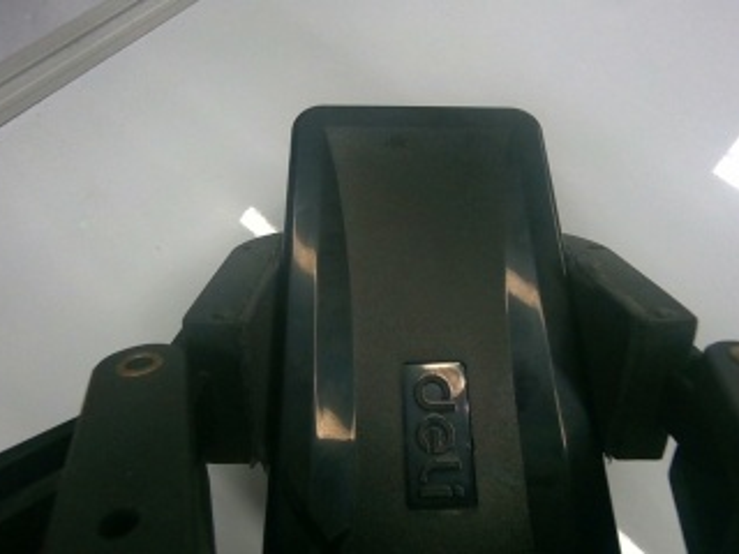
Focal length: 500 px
Input: Say which is nearer to the lens: the black eraser near (416, 287) or the spot at pixel (728, 388). Use a full sentence.
Output: When the black eraser near (416, 287) and the spot at pixel (728, 388) are compared by distance to the camera, the closer is the spot at pixel (728, 388).
Input: Along the viewing direction, how far away is the spot at pixel (465, 379) in millimetres? Use a full sentence.
Output: The estimated depth of the spot at pixel (465, 379) from the camera is 76 mm.
Input: Tell me how much more distant the spot at pixel (95, 178) is than the spot at pixel (439, 261). In millimetres, please. Use a full sentence.
Output: The depth of the spot at pixel (95, 178) minus the depth of the spot at pixel (439, 261) comes out to 46 mm.
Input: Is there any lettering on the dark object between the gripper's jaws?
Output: Yes, the word "deli" appears on the object.
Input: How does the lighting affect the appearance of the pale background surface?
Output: The lighting produces several bright, glare-like reflections on the pale surface.
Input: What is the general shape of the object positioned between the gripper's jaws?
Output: The object is an elongated rectangular form with rounded corners.
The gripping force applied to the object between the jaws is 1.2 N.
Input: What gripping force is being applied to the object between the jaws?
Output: A force of 1.2 N.
